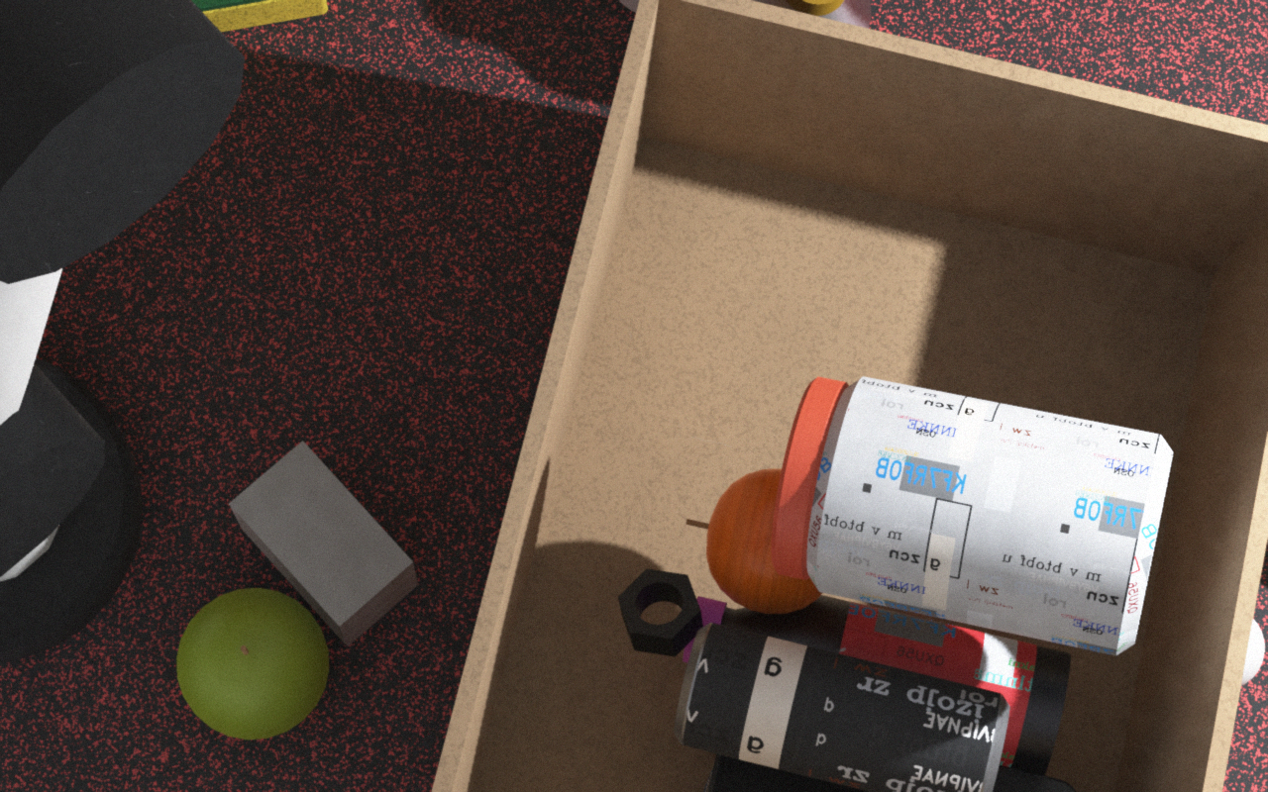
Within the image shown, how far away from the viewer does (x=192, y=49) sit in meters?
0.781

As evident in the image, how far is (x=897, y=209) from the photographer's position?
4.030 ft

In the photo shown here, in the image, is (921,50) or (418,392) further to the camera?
(418,392)

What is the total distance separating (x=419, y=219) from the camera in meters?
1.220

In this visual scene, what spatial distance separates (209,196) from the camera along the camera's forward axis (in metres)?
1.218

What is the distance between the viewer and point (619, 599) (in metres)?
1.103

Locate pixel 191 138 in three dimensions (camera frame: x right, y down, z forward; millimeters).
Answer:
(-146, -85, 835)

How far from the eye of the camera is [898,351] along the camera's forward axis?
1.209 m

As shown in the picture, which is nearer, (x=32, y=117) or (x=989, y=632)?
(x=32, y=117)

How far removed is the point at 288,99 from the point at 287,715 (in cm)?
31.0

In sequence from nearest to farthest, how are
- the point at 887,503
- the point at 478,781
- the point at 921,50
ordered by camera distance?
the point at 887,503
the point at 921,50
the point at 478,781

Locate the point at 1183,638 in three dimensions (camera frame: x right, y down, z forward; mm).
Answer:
(237, 105, 1096)

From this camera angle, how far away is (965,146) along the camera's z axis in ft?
3.764

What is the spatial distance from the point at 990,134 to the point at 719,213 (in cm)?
15.4

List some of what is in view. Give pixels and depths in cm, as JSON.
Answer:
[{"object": "can", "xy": [837, 716], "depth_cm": 104.2}, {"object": "nut", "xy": [651, 594], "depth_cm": 111.2}]

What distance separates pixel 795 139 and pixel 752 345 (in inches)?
3.94

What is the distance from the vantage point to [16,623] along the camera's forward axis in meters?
1.126

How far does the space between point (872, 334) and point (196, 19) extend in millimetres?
498
